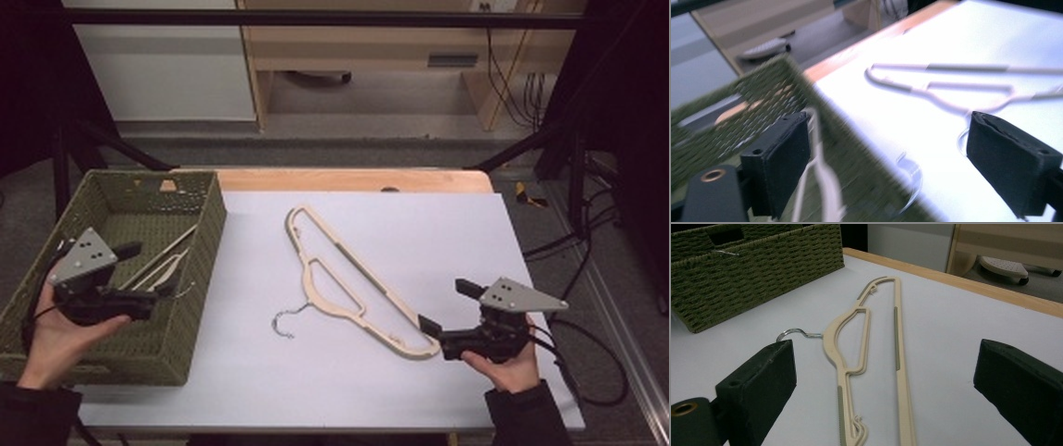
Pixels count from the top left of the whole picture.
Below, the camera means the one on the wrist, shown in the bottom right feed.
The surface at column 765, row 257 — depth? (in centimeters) About 39.8 cm
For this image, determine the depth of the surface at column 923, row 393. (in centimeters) About 24.6 cm
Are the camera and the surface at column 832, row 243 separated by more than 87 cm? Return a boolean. False
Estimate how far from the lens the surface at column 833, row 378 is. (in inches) About 10.7 in
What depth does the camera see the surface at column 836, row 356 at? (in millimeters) About 295 mm
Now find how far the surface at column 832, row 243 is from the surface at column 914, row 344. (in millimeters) About 344 mm
